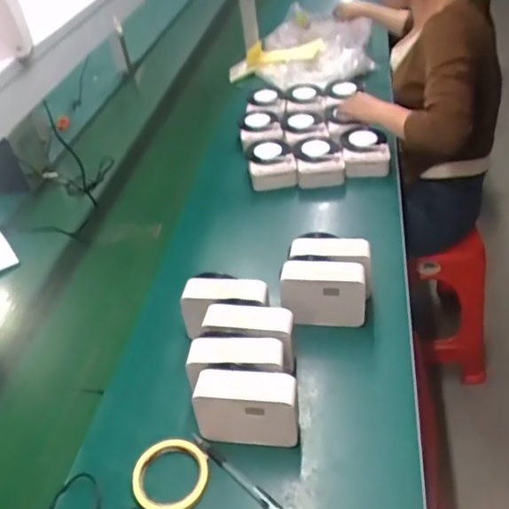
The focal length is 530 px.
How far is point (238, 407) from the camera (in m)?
0.65
